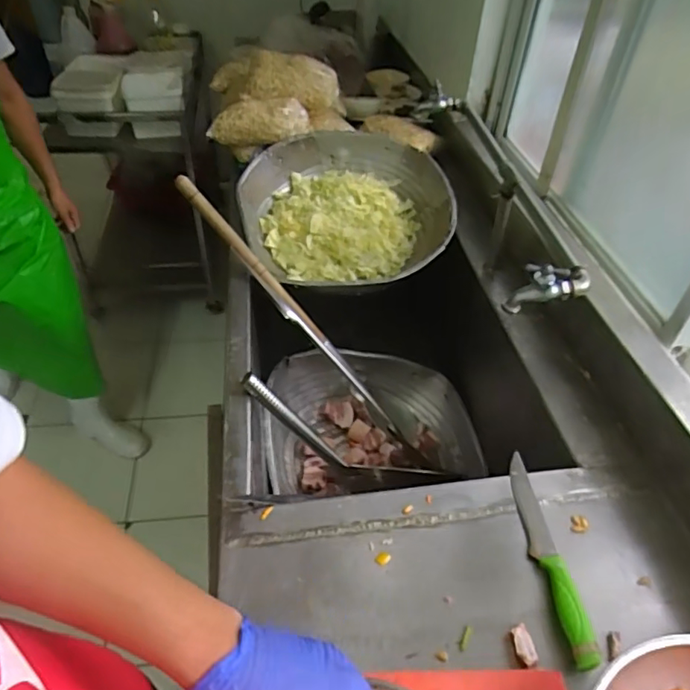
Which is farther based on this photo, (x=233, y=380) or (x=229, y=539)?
(x=233, y=380)

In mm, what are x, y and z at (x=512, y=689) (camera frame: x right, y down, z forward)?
(166, 343, 547)

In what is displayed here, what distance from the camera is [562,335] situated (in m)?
0.95

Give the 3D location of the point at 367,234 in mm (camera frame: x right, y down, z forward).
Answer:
(52, -258, 1266)

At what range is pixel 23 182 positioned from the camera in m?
1.33

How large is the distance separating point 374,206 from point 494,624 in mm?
954

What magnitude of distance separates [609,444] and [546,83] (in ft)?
3.30

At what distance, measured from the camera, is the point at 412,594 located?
25.37 inches

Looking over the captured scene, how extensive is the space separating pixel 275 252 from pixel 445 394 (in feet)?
1.70

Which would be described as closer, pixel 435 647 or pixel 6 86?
pixel 435 647

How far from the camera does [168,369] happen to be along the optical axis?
6.536 feet

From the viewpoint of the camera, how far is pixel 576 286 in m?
0.76

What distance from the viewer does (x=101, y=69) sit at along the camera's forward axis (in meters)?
1.70

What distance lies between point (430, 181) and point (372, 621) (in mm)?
1017

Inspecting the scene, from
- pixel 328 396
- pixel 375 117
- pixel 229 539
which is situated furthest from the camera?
pixel 375 117

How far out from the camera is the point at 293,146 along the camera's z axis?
1.33m

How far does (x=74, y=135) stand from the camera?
1.62 meters

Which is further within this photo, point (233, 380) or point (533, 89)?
point (533, 89)

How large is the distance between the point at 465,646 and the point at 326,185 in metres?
1.04

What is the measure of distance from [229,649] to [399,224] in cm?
107.5

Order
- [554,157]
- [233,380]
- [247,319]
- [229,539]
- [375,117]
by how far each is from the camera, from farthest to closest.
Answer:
1. [375,117]
2. [554,157]
3. [247,319]
4. [233,380]
5. [229,539]

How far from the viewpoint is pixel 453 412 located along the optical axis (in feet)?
4.10

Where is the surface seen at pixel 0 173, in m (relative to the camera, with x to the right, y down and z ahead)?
(-0.828, -0.411, 1.267)
